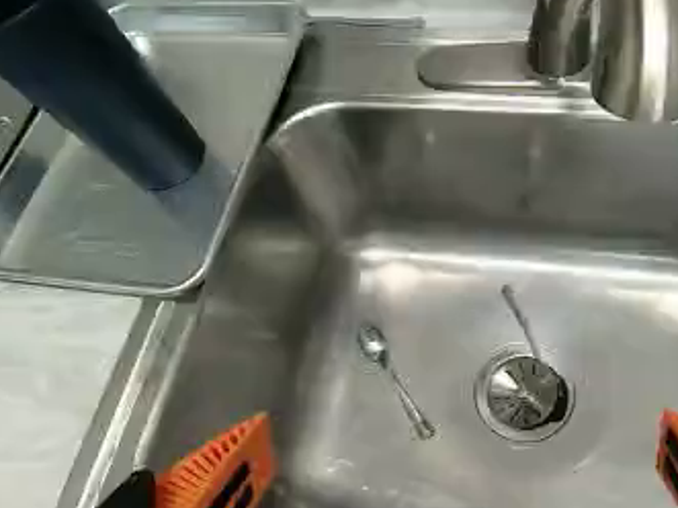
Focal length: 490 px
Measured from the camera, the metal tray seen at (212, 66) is 56.6 centimetres away.
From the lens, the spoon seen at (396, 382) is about 56.0 centimetres away.
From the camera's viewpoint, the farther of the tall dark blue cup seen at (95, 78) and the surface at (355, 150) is the surface at (355, 150).
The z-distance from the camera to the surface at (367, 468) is 52.6 centimetres.
